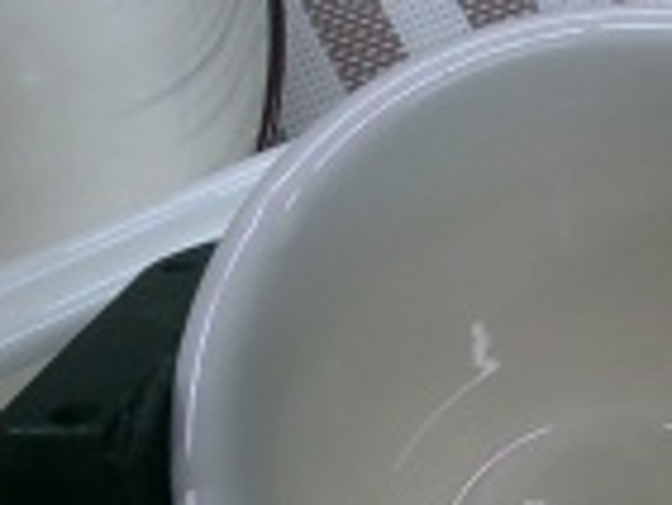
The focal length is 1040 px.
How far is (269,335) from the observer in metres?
0.09

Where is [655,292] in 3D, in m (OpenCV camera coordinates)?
(0.032, 0.004, 0.101)

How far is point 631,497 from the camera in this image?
0.367 feet

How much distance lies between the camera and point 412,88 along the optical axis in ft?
0.29

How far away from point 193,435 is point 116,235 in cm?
4.3

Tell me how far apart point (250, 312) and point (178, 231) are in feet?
0.11

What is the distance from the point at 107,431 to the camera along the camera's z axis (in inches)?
3.05

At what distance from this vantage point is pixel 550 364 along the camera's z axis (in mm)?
110

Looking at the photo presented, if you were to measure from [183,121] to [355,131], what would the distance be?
0.07 meters

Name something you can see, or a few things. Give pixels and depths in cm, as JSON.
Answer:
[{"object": "small white cup", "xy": [669, 435], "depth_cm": 11.3}]

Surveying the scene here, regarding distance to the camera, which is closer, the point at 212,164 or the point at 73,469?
the point at 73,469

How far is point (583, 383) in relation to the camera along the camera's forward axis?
0.11m

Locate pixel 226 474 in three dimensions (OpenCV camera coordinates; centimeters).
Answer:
(-0.8, 1.6, 7.8)

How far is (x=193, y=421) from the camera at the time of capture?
8.0 centimetres

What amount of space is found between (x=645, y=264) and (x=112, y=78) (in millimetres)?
97

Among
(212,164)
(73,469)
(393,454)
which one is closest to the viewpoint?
(73,469)

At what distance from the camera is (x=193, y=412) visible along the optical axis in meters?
0.08
